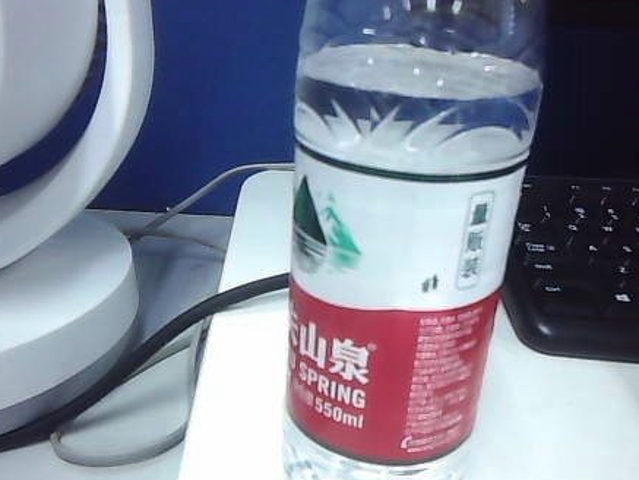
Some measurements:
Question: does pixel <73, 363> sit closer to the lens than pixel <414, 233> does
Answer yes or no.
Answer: No

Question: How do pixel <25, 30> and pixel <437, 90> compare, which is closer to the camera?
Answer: Pixel <437, 90>

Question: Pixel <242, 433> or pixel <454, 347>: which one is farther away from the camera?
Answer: Pixel <242, 433>

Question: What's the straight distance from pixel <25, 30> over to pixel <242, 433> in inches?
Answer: 6.9 inches

